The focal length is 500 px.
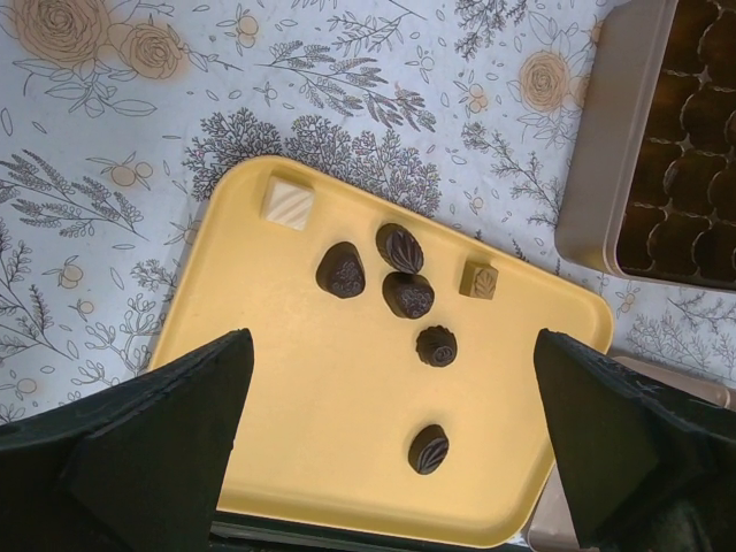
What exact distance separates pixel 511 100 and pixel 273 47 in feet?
0.507

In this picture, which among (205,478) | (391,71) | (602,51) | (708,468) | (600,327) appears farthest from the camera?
(600,327)

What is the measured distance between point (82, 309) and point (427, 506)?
0.274 metres

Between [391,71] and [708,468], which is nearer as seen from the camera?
[708,468]

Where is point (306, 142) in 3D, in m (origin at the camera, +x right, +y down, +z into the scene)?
(-0.036, -0.079, 0.296)

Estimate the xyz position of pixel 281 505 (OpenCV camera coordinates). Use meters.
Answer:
(-0.059, 0.156, 0.338)

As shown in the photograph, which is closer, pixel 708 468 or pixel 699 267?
pixel 708 468

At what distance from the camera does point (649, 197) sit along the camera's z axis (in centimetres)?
32.0

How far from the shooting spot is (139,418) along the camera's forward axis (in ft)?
0.283

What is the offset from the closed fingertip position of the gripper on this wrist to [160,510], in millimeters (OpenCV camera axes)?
(-47, 23, -56)

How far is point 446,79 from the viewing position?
30.9cm

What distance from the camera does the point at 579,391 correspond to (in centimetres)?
11.2

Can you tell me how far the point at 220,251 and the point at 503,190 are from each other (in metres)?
0.189

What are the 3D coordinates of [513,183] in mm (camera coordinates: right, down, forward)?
(101, -64, 337)

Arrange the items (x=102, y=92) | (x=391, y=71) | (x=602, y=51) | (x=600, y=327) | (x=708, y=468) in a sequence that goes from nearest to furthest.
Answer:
(x=708, y=468) → (x=102, y=92) → (x=391, y=71) → (x=602, y=51) → (x=600, y=327)

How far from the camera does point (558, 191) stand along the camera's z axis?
34.7 centimetres

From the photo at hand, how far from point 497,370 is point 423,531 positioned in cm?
13.6

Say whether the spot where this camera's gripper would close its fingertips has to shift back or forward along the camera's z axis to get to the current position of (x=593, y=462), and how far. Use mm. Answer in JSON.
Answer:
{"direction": "back", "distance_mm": 46}

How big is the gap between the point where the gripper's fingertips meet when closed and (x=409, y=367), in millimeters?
202

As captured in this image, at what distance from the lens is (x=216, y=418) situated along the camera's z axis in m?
0.121

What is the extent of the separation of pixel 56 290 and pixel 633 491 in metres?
0.293

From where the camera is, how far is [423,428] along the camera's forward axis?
35.8 cm

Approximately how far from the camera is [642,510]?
0.082m

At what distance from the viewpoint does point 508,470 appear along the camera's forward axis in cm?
38.8

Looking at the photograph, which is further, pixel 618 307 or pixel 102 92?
pixel 618 307

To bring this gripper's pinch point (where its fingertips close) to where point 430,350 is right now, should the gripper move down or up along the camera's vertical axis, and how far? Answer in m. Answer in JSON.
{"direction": "down", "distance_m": 0.030}
